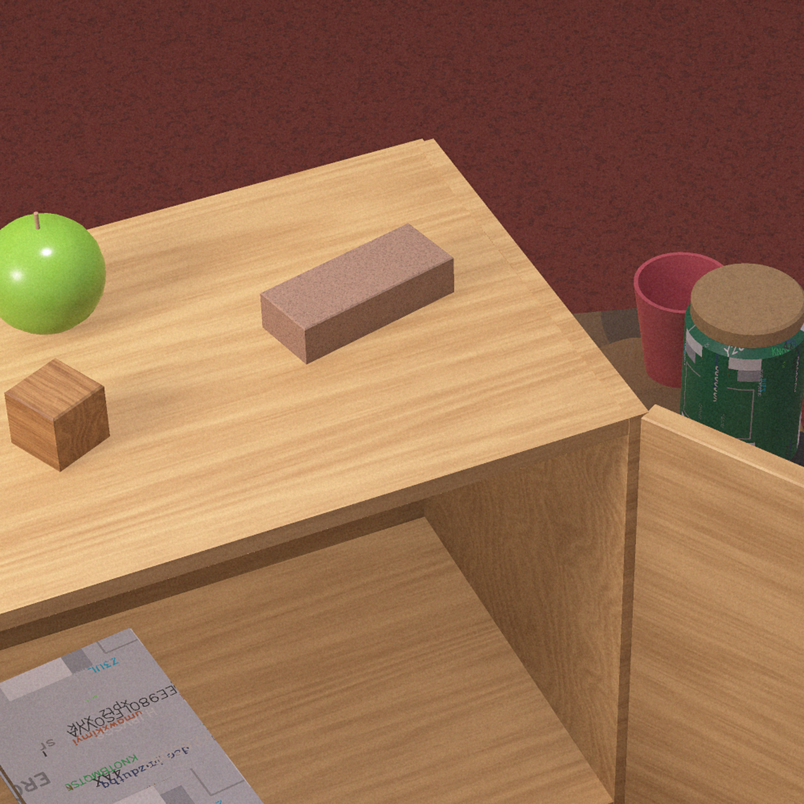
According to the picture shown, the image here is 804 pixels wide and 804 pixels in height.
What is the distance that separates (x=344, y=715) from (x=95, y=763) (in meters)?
0.158

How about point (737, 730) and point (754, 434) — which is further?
point (754, 434)

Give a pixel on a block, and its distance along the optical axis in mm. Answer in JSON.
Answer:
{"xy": [57, 414], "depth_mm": 1438}

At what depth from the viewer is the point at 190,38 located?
3.764 metres

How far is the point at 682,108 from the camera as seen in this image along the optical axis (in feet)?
11.847

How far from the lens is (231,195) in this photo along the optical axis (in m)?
1.643

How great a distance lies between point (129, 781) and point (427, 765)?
0.181 m

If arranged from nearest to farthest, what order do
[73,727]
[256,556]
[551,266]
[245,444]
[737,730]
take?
[245,444], [737,730], [73,727], [256,556], [551,266]

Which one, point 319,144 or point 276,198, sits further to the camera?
point 319,144

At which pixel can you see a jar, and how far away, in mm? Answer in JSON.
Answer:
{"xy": [746, 356], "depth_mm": 1839}

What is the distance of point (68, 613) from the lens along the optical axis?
1.792 metres

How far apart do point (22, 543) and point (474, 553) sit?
1.464ft

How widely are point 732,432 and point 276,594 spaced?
0.327 m

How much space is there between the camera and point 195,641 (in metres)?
1.789

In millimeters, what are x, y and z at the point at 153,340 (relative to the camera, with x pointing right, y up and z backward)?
(-137, 34, -1541)

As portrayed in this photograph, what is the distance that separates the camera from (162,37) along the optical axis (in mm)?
3767

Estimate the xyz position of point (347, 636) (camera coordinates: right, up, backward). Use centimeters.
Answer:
(-3.5, -15.0, -179.0)

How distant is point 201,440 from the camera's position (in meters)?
1.476

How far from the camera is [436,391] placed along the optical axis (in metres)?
1.502
